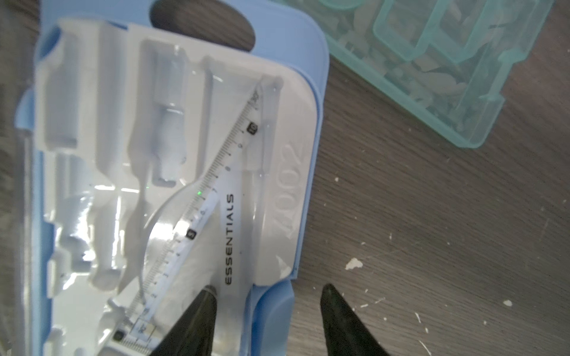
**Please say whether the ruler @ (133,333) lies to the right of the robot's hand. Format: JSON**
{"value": false}

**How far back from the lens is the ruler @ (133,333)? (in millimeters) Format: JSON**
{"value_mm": 82}

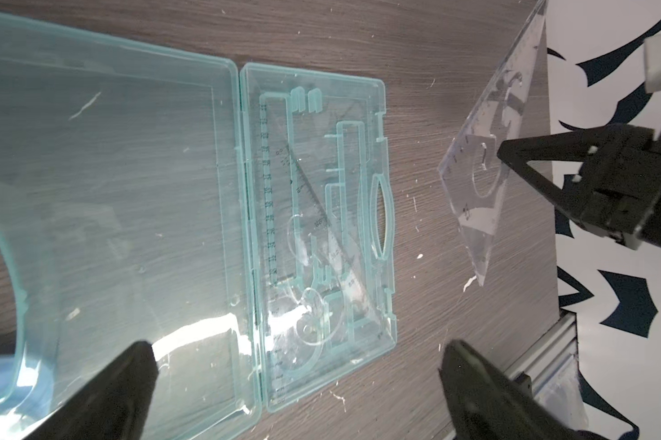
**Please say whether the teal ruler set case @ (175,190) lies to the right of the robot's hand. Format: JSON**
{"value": false}

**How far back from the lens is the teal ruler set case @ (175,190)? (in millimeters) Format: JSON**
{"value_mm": 207}

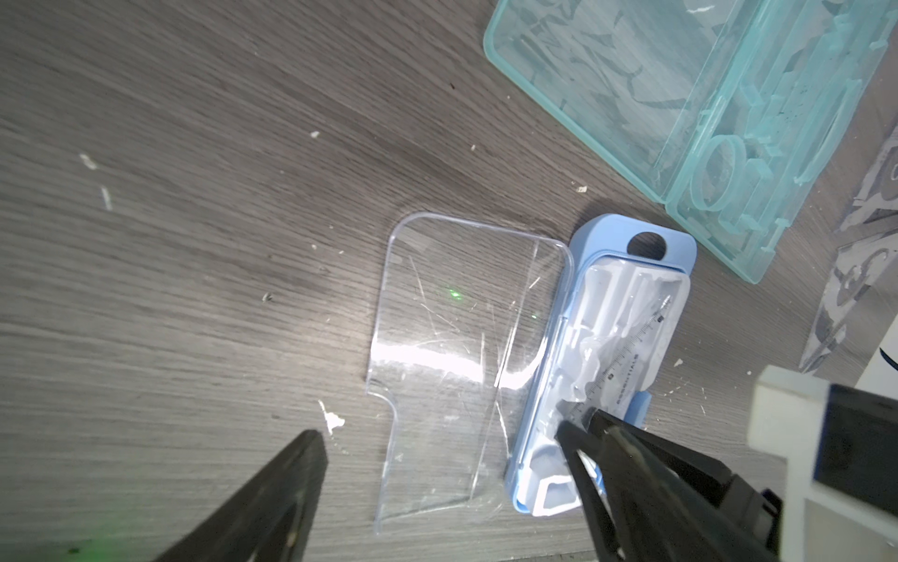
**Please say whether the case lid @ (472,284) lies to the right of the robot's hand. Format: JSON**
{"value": true}

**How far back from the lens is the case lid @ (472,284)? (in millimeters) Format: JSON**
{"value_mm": 168}

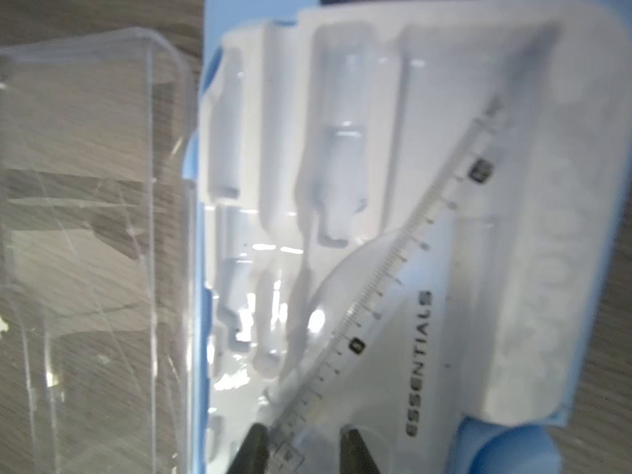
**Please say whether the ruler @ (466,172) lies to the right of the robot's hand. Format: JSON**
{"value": true}

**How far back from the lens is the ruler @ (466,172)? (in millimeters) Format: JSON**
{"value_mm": 66}

